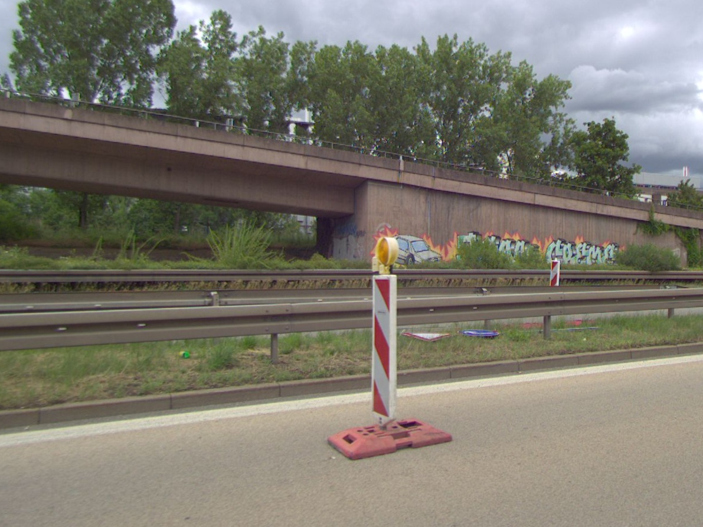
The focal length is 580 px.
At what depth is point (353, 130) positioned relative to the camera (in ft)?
166

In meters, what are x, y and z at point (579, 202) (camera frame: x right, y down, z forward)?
(14.67, -3.81, 36.04)

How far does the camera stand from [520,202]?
34856 millimetres

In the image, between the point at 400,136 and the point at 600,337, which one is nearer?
the point at 600,337

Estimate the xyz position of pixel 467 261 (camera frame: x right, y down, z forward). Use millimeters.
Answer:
(3992, -66, 19681)

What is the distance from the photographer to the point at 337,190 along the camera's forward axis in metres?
33.0

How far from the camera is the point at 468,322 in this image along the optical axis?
28.6 ft

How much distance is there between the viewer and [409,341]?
23.4 ft

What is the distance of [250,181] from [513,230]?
1567cm

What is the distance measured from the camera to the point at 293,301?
7943 millimetres

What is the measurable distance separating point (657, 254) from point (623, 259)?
1347 millimetres

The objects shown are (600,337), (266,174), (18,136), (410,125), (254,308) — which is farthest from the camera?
(410,125)

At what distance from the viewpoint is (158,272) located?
1615 centimetres

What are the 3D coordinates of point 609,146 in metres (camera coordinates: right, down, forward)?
(23.53, -10.25, 50.64)

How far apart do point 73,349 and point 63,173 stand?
82.0 ft

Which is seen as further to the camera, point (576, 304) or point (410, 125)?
point (410, 125)

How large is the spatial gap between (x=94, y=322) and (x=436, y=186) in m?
28.4

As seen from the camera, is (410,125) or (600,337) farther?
(410,125)

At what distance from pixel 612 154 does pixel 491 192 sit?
23757 mm

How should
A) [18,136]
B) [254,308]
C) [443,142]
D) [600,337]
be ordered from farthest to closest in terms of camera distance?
[443,142]
[18,136]
[600,337]
[254,308]

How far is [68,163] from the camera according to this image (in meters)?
28.7

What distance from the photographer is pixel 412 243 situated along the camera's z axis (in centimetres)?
3237

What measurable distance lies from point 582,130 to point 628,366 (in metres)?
52.5
